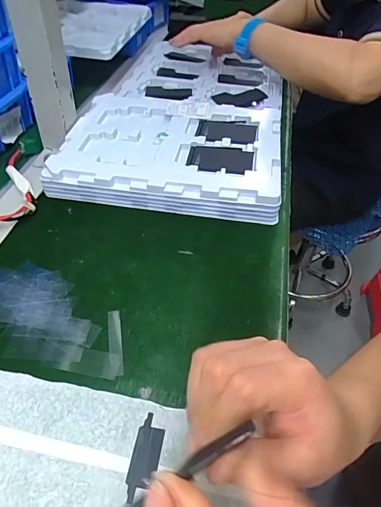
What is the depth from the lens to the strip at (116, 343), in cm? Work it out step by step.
Edge pixels: (113, 310), (117, 376)
Actual size parallel to the image plane: about 5.6 cm
Size in the image = sqrt((117 - 113)^2 + (376 - 310)^2) = 66 px
Focal length: about 380 px
Depth = focal length * actual size / size in the image = 380 * 5.6 / 66 = 32.2 cm
